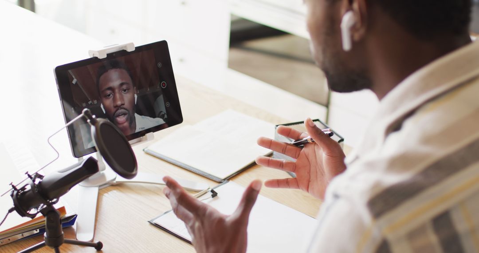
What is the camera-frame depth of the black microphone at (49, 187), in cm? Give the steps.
Edge pixels: (14, 209), (92, 156)
Real size across the line of sight ≈ 19.2 cm
Size in the image = √((92 - 14)² + (209 - 156)²) = 94 px
Focal length ≈ 480 px
Distance from the camera = focal length · real size / size in the image = 480 · 19.2 / 94 = 98.0 cm
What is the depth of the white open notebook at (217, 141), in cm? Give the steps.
Edge pixels: (144, 151), (274, 126)
Real size across the line of sight ≈ 40.6 cm
Size in the image = √((274 - 144)² + (151 - 126)²) = 132 px
Distance from the camera = focal length · real size / size in the image = 480 · 40.6 / 132 = 147.6 cm
